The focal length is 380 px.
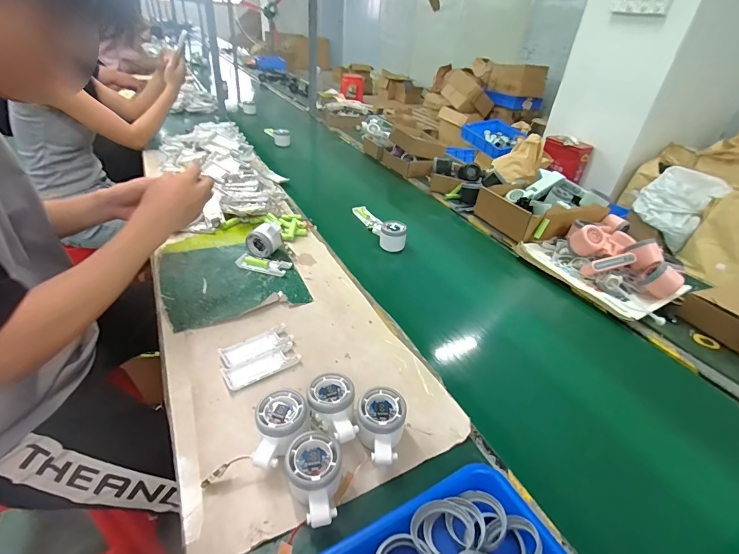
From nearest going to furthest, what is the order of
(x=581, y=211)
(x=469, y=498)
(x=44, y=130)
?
(x=469, y=498)
(x=581, y=211)
(x=44, y=130)

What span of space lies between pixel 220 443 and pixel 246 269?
0.352 metres

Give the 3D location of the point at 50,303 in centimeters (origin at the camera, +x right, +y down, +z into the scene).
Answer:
(-37.5, 3.2, 44.3)

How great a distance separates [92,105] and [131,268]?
79.2 cm

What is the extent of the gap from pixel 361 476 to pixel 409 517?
7.2 cm

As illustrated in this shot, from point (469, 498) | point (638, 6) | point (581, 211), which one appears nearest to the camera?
point (469, 498)

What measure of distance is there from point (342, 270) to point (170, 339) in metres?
0.318

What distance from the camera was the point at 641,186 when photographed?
2.075 meters

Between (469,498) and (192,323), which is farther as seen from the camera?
(192,323)

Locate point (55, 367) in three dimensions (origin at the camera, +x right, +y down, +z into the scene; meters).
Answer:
(-0.506, 0.146, 0.610)

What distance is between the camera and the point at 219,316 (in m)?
0.614

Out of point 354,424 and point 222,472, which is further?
point 354,424

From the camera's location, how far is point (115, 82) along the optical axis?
1859 mm

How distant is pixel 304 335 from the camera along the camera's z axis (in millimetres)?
589

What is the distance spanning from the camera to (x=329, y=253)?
792 mm

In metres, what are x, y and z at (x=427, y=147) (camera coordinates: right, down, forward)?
(0.184, -0.415, 1.217)

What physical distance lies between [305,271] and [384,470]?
0.401m

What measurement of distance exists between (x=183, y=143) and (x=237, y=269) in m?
0.578

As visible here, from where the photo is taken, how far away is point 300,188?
1.922m

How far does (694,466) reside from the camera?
1.926 ft

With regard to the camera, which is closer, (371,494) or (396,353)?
(371,494)

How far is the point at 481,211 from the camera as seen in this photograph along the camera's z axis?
982 millimetres

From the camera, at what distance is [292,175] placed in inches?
75.60
